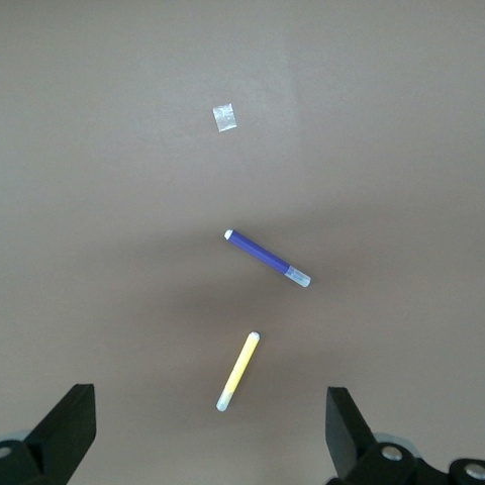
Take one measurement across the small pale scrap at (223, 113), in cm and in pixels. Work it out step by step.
True size: about 3.1 cm
Edges: (221, 105), (228, 129)
Size in the image = sqrt((228 - 221)^2 + (129 - 105)^2) = 25 px
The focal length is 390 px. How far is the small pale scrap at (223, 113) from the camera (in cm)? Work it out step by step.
Depth = focal length * true size / size in the image = 390 * 3.1 / 25 = 48.4 cm
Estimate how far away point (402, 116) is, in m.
0.49
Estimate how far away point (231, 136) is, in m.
0.50
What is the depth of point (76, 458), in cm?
13.2
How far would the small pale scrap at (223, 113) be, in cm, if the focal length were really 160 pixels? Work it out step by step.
Depth = focal length * true size / size in the image = 160 * 3.1 / 25 = 19.8 cm
